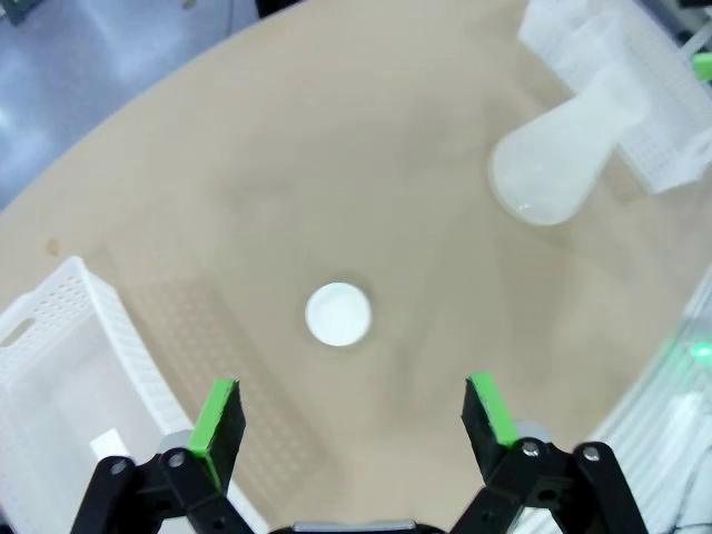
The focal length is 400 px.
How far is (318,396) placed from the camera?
335mm

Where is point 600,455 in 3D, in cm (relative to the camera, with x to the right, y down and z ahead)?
(6.6, 4.9, 8.6)

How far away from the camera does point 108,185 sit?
0.362 meters

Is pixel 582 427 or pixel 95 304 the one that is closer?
pixel 95 304

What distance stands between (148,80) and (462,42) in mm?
1507

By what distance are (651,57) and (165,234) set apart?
2.279 feet

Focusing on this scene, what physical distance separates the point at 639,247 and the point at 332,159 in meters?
0.360

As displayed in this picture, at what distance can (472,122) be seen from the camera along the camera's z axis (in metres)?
0.400

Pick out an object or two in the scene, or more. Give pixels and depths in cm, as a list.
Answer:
- white cap [337, 314]: 34.3 cm

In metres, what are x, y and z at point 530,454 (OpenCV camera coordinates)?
(0.046, 0.048, 0.092)

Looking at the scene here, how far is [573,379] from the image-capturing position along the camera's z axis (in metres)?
0.350

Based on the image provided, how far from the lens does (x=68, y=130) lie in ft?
4.461

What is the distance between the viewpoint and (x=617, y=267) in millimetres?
377

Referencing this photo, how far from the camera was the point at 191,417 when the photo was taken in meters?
0.323

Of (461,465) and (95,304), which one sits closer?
(95,304)

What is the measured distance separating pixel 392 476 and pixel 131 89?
1.747 meters

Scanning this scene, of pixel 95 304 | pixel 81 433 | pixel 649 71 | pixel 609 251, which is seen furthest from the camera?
pixel 649 71

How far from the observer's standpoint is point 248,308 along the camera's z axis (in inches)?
13.66
